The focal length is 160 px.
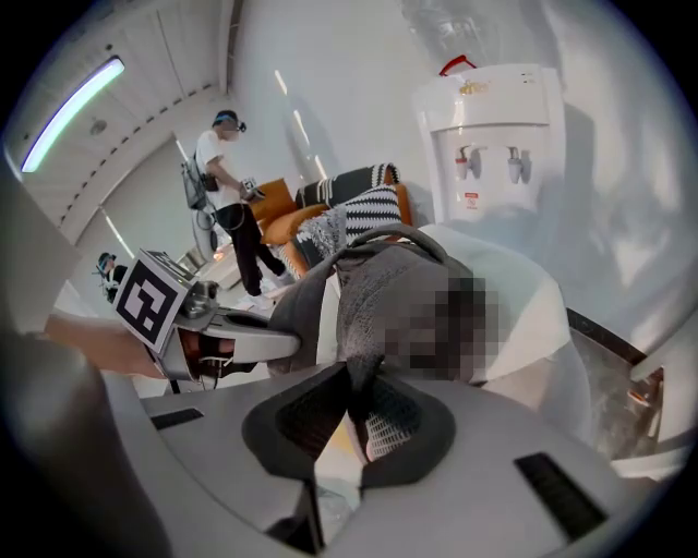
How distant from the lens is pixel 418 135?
51.1cm

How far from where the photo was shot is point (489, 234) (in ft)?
1.085

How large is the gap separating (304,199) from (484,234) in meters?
1.670

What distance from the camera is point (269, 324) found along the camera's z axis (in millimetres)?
194

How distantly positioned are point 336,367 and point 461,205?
44.9 cm

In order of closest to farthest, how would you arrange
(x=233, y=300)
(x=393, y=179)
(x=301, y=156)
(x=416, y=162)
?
(x=416, y=162)
(x=393, y=179)
(x=301, y=156)
(x=233, y=300)

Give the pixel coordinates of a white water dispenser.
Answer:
(491, 130)

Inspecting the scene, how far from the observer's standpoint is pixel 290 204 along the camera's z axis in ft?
5.028

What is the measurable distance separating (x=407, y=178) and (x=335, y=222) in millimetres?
444

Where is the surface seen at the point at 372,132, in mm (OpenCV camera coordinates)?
(97, -737, 654)

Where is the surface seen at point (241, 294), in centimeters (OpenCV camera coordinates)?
(-128.4, 17.1, 168.2)

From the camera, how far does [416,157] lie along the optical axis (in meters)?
0.593

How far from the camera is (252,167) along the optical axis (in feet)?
6.191

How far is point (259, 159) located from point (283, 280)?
6.424 ft

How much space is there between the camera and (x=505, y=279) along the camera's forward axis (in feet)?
0.736

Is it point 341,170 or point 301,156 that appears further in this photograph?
point 301,156

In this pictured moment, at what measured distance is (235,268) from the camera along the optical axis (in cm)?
191.7

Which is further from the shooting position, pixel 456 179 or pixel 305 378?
pixel 456 179
